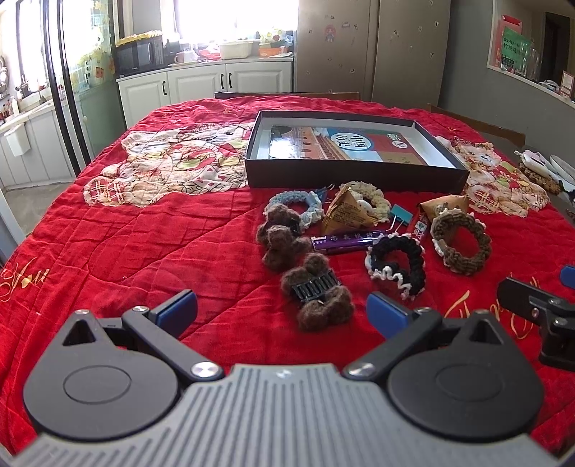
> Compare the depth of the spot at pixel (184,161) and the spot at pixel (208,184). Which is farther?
The spot at pixel (184,161).
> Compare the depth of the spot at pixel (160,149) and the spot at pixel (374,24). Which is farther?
The spot at pixel (374,24).
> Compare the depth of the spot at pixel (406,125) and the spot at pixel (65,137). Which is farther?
The spot at pixel (65,137).
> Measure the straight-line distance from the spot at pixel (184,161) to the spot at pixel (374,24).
139 cm.
